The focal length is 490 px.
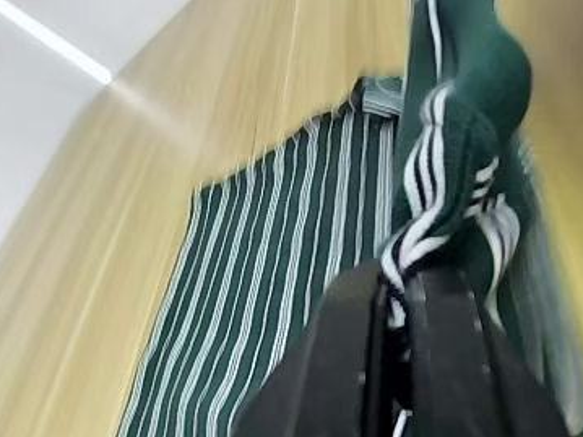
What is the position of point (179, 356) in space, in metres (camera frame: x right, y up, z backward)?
(-0.070, -0.090, -0.341)

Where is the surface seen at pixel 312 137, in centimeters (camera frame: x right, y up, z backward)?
(1.6, 6.1, -37.0)

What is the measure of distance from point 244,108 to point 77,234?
287 millimetres

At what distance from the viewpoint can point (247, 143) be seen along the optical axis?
0.446 m

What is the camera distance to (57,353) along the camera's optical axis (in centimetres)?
48.5

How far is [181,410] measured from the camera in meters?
0.309

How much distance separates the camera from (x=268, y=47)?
536 mm

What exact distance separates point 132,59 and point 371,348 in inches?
40.37

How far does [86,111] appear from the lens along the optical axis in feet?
3.248

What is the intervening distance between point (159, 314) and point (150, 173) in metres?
0.236

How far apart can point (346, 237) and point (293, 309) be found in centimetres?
5.1

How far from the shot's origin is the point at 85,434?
0.374m

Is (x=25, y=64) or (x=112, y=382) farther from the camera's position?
(x=25, y=64)

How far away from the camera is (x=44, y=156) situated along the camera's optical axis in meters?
0.964

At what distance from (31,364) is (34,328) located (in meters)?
0.059

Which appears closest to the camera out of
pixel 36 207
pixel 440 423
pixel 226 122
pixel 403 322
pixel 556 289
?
pixel 440 423

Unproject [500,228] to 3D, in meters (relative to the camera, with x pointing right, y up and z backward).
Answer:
(0.044, -0.002, -0.098)

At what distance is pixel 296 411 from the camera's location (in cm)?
6.2

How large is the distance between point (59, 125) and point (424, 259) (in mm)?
1032

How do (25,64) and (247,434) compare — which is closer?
(247,434)

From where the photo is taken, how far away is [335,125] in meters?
0.355

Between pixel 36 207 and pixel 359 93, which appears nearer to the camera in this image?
pixel 359 93

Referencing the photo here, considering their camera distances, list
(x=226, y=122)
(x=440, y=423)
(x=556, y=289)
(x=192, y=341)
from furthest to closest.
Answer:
(x=226, y=122) > (x=192, y=341) > (x=556, y=289) > (x=440, y=423)
